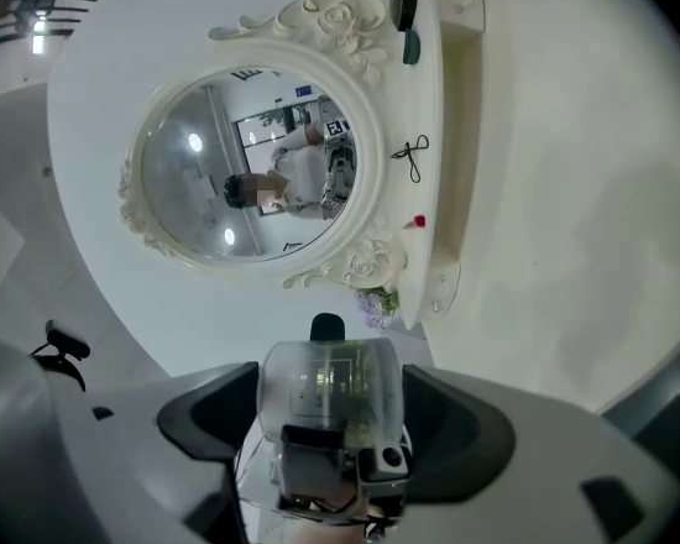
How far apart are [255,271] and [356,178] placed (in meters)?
0.36

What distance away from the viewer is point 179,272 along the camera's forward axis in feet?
1.74

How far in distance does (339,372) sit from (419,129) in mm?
323

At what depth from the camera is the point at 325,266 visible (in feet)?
1.53

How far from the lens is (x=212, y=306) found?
64.3 cm

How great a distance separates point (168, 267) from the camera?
1.697 feet

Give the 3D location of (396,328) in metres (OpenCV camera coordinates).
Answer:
(0.205, 0.202, 0.648)

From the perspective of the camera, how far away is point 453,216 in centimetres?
34.6

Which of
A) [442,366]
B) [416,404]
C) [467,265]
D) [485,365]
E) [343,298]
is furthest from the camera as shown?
[343,298]

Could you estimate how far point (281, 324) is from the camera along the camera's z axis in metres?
0.70

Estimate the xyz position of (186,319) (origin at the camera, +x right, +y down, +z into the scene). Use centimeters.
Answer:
(-75.3, 23.3, 72.9)

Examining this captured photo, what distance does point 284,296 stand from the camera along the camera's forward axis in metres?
0.59

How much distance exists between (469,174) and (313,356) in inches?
14.14

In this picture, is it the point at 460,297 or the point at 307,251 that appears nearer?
the point at 460,297

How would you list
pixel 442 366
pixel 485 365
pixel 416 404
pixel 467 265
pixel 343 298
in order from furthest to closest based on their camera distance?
pixel 343 298, pixel 442 366, pixel 467 265, pixel 485 365, pixel 416 404

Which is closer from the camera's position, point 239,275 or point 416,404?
point 416,404

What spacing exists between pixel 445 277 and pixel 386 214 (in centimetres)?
17.5

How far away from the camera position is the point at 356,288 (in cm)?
53.6

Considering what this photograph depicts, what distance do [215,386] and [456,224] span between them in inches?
16.51

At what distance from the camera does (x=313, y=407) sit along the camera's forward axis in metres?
0.09

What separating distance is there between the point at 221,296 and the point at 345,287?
0.45 m

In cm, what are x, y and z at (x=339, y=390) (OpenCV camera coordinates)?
(0.0, 6.4, 9.1)

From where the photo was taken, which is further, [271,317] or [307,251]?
[271,317]
